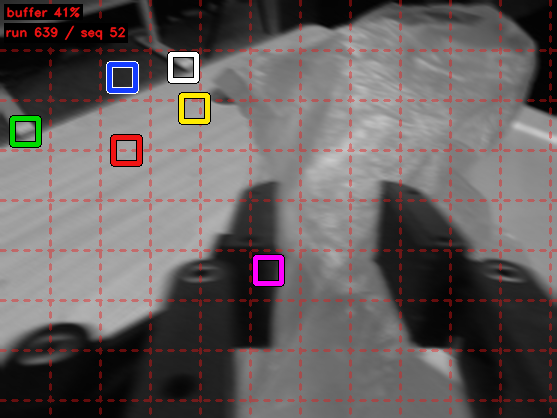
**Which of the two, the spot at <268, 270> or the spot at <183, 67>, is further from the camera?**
the spot at <183, 67>

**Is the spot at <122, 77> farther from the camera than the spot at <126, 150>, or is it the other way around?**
the spot at <122, 77>

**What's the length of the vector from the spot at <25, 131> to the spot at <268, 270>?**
175.3 centimeters

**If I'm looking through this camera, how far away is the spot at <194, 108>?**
46.7 centimeters

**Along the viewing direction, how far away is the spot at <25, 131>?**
150.5 centimeters

